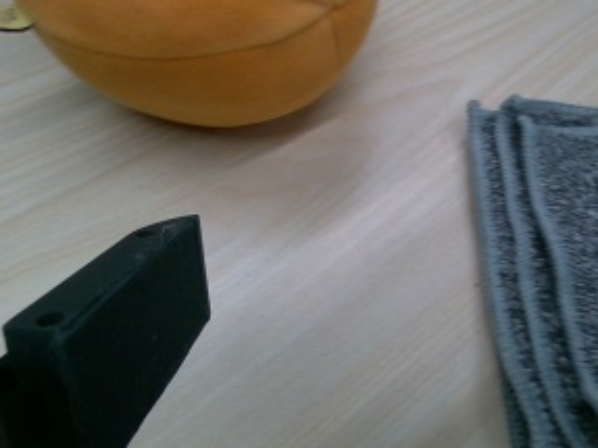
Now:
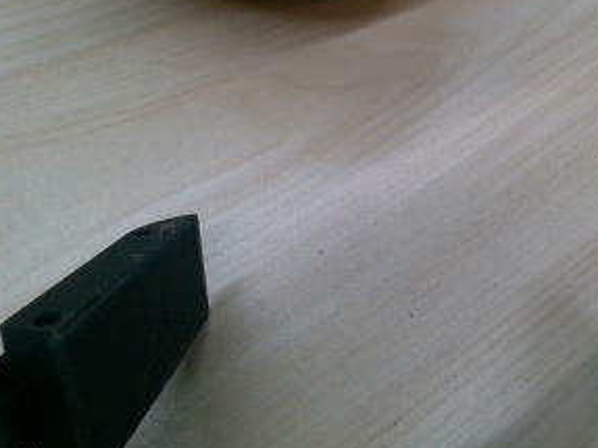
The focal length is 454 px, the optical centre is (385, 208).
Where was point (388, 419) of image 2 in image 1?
[309, 427]
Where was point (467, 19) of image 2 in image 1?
[367, 126]
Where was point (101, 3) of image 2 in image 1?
[95, 143]
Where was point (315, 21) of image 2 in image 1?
[254, 141]
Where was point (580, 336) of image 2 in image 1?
[441, 357]
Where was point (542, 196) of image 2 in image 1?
[419, 259]
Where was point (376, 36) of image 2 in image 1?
[299, 148]
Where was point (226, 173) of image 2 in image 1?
hidden
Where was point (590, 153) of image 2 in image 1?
[455, 222]
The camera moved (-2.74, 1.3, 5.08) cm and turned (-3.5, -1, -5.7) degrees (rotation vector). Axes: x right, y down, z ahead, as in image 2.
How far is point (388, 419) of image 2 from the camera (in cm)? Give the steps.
Match in image 1: (309, 427)
Lens distortion: small
With the camera's turn undone = (309, 427) rotated by (3.5, 1, 5.7) degrees = (300, 385)
Disparity in x = 300 − 388 = -88 px
Pixels from centre = 300 − 385 = -85 px
Depth = (focal length × move right − pixels from centre × move ahead) / disparity = (454 × (-2.74) − (-85) × 5.08) / (-88) = (-1243.96 − (-431.8)) / (-88) = -812.16 / (-88) = 9.2 cm
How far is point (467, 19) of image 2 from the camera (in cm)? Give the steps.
Match in image 1: (367, 126)
Lens distortion: small
With the camera's turn undone = (367, 126) rotated by (3.5, 1, 5.7) degrees = (384, 96)
Disparity in x = 384 − 467 = -83 px
Pixels from centre = 384 − 385 = -1 px
Depth = (focal length × move right − pixels from centre × move ahead) / disparity = (454 × (-2.74) − (-1) × 5.08) / (-83) = (-1243.96 − (-5.08)) / (-83) = -1238.88 / (-83) = 14.9 cm
